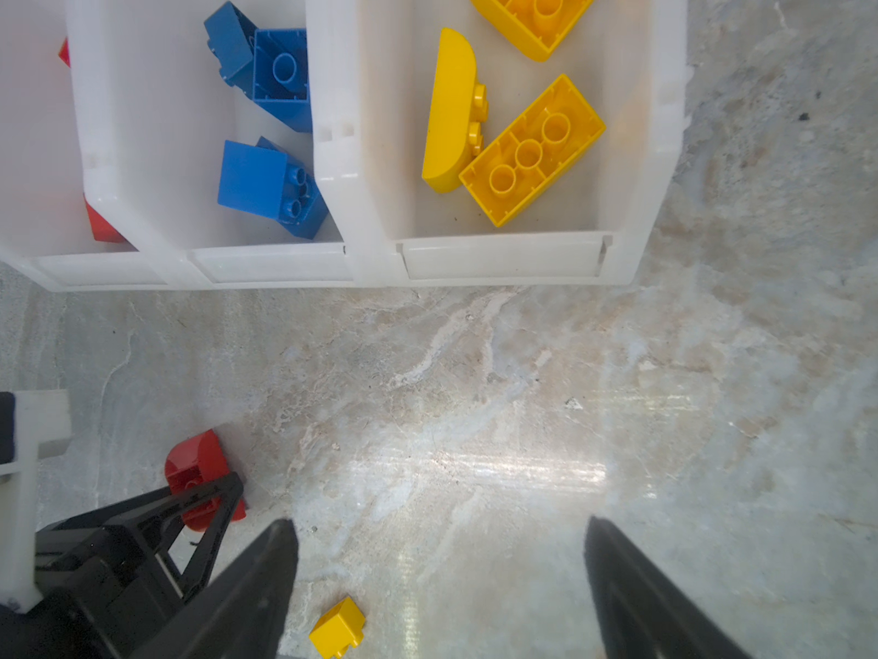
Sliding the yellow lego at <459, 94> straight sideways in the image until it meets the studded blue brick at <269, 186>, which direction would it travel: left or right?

left

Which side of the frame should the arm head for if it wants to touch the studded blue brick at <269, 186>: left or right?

left

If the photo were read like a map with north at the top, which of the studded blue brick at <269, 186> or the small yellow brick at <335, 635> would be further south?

the small yellow brick

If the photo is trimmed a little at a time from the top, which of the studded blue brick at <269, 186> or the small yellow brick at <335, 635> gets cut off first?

the studded blue brick

